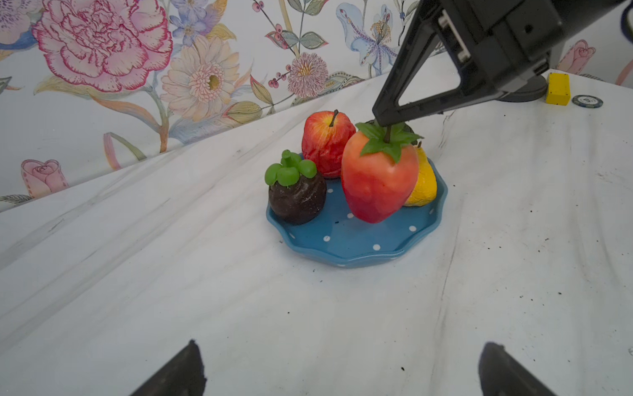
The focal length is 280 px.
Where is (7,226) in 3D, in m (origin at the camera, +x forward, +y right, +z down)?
(0.395, -0.387, 0.034)

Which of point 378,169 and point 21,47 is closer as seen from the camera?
point 378,169

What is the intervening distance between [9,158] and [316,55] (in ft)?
1.600

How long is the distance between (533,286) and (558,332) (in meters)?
0.037

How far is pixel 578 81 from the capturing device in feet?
1.528

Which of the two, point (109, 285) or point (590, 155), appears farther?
point (590, 155)

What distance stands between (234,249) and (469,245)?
23.7cm

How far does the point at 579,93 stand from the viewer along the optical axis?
43.3cm

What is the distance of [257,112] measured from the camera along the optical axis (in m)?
0.560

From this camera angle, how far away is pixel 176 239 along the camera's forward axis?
330 millimetres

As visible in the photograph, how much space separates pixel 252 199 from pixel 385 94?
224 millimetres

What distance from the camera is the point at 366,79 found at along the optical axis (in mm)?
639

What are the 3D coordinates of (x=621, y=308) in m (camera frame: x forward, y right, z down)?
(0.199, 0.238, 0.081)

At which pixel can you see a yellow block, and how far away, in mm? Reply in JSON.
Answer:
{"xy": [557, 88], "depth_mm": 426}

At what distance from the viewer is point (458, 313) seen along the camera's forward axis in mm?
218

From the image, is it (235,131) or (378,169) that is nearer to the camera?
(378,169)

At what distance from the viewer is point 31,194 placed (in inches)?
18.12

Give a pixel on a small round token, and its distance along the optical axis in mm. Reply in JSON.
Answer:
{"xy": [586, 101], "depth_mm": 409}

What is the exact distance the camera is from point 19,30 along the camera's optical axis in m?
0.376
